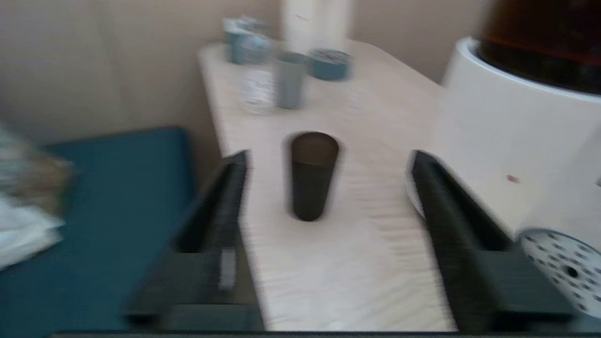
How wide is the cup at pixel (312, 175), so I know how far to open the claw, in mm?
56
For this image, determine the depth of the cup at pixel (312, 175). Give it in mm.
398
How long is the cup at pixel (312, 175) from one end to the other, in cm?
12.8
